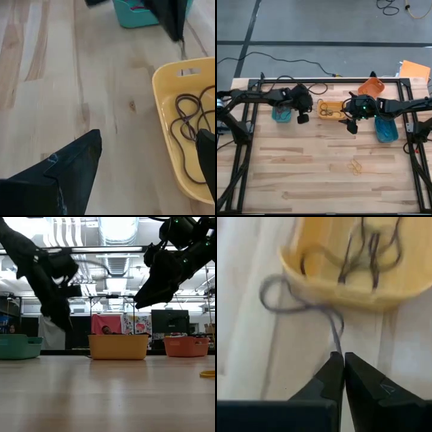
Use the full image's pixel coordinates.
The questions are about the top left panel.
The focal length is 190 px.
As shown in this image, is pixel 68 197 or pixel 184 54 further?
pixel 184 54

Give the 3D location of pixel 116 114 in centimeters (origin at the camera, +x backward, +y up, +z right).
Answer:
(-26.8, -1.0, 1.3)

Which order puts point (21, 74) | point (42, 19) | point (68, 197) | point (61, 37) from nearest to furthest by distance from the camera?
point (68, 197) < point (21, 74) < point (61, 37) < point (42, 19)

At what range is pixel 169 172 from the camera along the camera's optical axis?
215mm

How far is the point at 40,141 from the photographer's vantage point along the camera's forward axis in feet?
0.876

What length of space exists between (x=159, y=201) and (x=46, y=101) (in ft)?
0.675

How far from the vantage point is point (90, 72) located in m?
0.318

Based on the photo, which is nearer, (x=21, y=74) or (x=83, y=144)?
(x=83, y=144)

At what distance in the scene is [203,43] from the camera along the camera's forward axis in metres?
0.313

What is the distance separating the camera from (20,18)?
16.99 inches

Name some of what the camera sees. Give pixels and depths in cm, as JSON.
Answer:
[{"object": "yellow basket", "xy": [206, 120], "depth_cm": 23.3}]

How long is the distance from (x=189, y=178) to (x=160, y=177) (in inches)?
1.24

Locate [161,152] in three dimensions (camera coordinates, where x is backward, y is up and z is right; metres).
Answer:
(-0.230, -0.054, 0.066)

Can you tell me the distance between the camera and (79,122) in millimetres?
272

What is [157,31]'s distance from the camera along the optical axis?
1.133 feet

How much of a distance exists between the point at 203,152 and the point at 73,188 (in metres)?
0.063

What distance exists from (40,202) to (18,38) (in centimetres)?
40.9

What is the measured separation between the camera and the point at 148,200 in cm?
20.4
